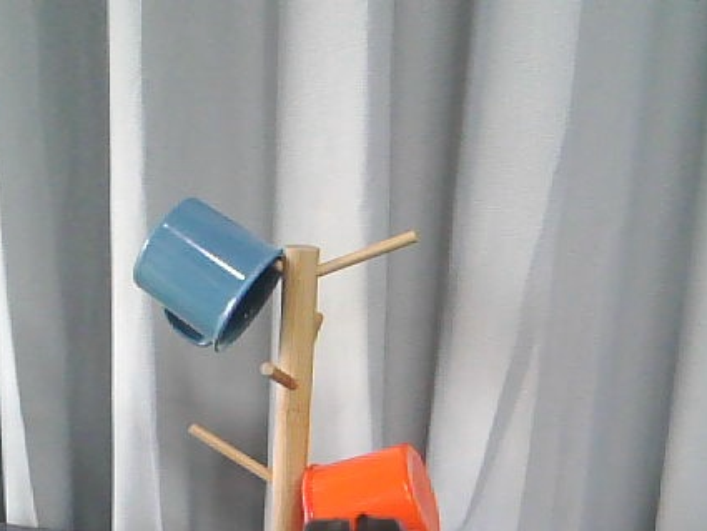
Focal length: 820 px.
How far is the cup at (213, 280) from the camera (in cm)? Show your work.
True span ≈ 8.1 cm
Opposite edges: (148, 237), (259, 311)
Span in pixels = √((259 − 148)² + (311 − 237)²) = 133 px
Depth = focal length × true span / span in pixels = 820 × 8.1 / 133 = 49.9 cm
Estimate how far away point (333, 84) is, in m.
0.585
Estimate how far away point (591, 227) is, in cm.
57.8
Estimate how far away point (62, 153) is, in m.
0.670
